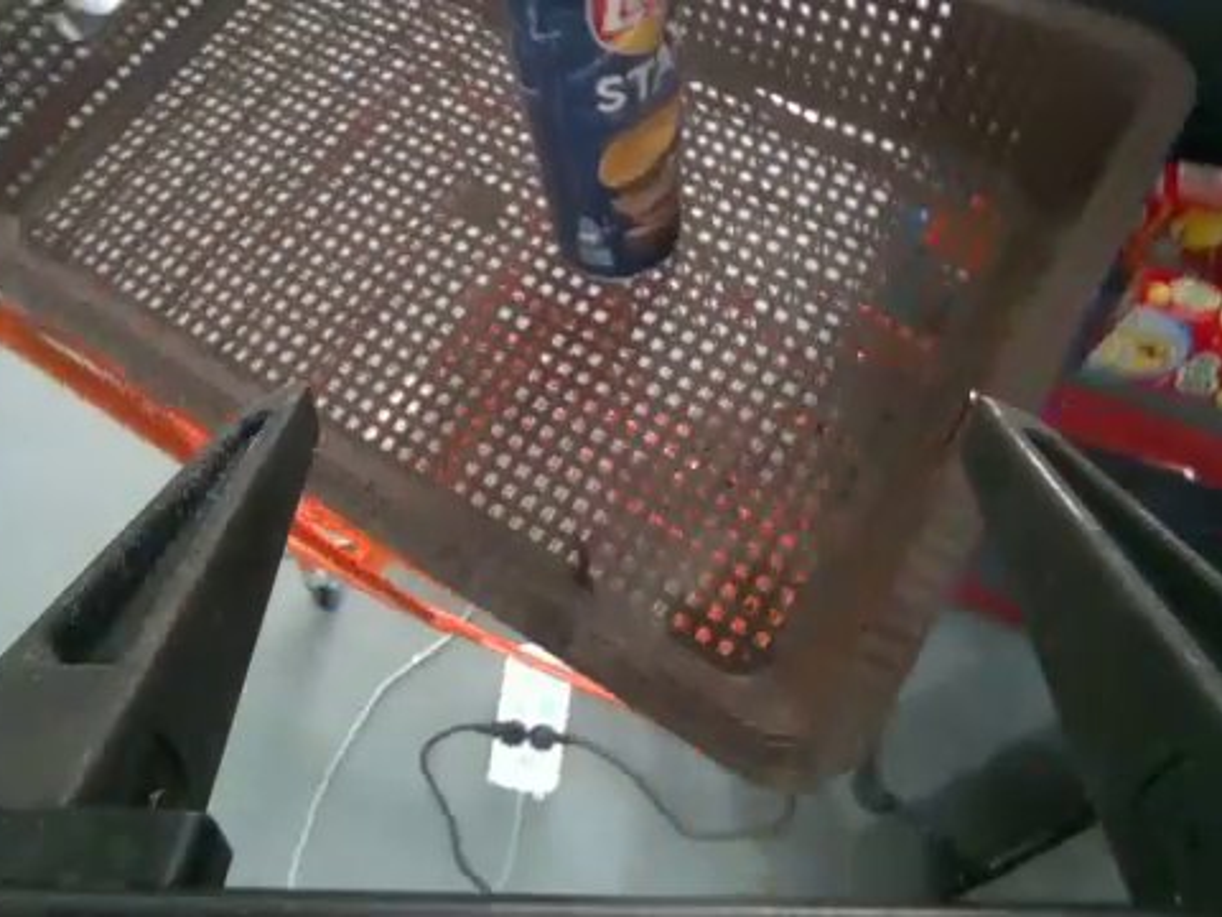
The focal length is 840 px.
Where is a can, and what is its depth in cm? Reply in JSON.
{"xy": [591, 47], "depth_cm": 28.3}
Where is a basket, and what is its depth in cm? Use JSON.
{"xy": [225, 177], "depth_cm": 46.0}
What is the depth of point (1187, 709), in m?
0.078
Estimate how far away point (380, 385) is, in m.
0.419
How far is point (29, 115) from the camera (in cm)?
45.4
